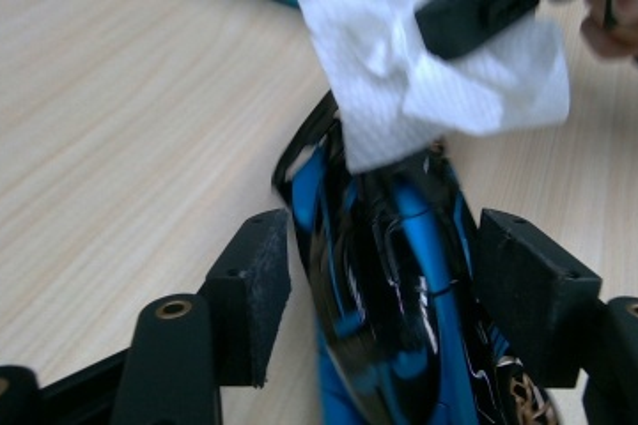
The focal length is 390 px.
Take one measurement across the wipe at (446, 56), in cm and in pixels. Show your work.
Physical span ≈ 7.6 cm
Opposite edges: (329, 86), (558, 29)
Span in pixels = √((558 - 329)² + (86 - 29)²) = 236 px
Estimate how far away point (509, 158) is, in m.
0.209
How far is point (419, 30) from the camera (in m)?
0.122
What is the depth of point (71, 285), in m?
0.156
